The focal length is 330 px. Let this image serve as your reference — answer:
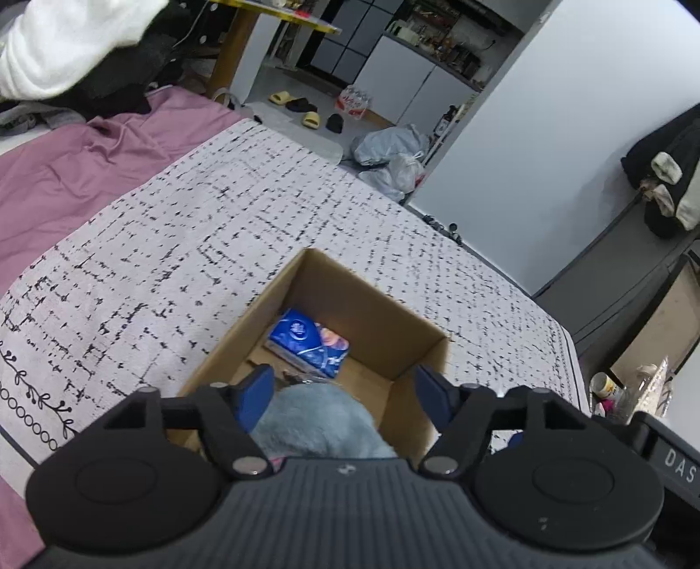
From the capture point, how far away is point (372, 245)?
52.3 centimetres

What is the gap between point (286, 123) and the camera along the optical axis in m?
1.692

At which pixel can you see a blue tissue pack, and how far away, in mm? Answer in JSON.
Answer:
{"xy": [306, 342], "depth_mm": 297}

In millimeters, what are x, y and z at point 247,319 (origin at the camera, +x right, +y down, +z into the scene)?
(-66, 18, 214)

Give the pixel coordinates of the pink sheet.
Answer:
[65,174]

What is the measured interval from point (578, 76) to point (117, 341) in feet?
5.582

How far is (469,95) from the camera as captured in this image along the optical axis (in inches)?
82.10

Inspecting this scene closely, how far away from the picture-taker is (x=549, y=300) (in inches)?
59.92

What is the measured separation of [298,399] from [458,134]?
148.7 cm

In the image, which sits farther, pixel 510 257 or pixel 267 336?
pixel 510 257

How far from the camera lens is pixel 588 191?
3.998 feet

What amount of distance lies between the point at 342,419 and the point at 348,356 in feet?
0.471

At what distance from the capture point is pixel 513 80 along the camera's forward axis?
1048mm

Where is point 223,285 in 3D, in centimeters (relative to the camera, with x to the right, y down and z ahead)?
(-12.9, -0.8, 32.8)

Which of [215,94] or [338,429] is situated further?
[215,94]

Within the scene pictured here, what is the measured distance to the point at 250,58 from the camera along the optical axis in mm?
1347

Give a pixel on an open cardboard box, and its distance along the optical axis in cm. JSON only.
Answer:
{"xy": [376, 301], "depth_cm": 28.9}

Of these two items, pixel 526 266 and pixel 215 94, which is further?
pixel 526 266

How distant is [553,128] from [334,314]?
1455 mm

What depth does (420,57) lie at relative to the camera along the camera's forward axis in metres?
2.002
